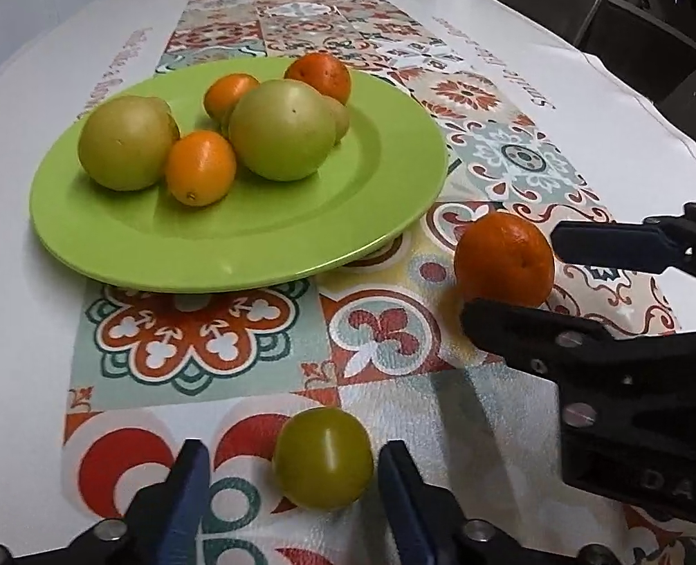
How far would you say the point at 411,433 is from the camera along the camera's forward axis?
133 mm

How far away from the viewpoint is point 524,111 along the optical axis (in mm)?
310

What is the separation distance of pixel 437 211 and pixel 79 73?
0.381 metres

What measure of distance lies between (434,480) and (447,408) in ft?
0.086

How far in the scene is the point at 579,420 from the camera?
8.1 centimetres

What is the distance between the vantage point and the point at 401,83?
31.1 centimetres

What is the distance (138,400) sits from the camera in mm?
130

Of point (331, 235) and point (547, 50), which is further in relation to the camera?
point (547, 50)

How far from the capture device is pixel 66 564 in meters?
0.051

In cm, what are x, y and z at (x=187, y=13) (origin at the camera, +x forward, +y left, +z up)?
(46.7, 20.0, 37.7)

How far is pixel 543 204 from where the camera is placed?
22.4cm

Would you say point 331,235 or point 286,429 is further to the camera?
point 331,235

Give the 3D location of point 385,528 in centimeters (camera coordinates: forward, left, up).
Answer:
(11.2, -1.3, -7.3)

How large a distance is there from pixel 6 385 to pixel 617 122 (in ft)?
1.680

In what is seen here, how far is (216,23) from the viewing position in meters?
0.423

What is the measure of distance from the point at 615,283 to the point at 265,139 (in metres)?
0.185

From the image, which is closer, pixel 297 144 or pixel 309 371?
pixel 309 371
